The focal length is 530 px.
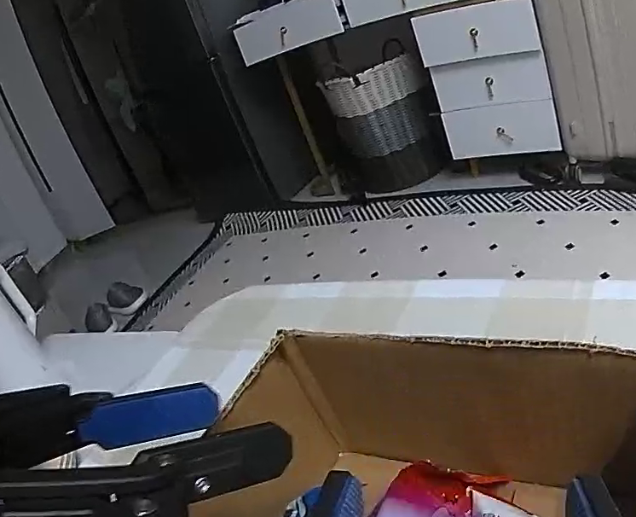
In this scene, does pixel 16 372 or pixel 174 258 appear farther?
pixel 174 258

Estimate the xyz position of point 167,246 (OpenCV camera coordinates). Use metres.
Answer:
(-0.679, -0.070, 2.289)

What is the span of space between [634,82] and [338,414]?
1.269 m

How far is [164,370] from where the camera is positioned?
0.497 meters

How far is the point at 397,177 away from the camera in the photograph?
1.709 metres

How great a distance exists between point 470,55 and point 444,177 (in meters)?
0.458

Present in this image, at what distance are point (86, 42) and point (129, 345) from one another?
1948 mm

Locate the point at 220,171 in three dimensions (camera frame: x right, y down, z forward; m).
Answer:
(-0.404, -0.353, 2.085)

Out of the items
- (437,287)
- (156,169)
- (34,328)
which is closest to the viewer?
(437,287)

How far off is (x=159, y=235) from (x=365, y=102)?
4.248 ft

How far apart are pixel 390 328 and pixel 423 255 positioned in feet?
3.122

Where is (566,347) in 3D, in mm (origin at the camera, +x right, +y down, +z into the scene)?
(90, 31, 172)

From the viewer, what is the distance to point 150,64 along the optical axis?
6.404 ft

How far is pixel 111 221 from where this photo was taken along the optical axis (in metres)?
2.857

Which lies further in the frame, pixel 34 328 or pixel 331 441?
pixel 34 328

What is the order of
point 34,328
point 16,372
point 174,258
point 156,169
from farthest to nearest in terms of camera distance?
point 156,169 → point 174,258 → point 34,328 → point 16,372

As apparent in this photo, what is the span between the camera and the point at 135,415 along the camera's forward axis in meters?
0.180

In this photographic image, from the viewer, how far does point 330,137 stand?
192.3 centimetres

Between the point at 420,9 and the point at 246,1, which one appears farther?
the point at 246,1

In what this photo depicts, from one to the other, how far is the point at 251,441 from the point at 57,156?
3.087 m

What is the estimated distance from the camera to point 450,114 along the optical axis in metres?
1.494

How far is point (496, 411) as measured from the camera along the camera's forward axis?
0.211m

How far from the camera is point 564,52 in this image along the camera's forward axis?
46.79 inches
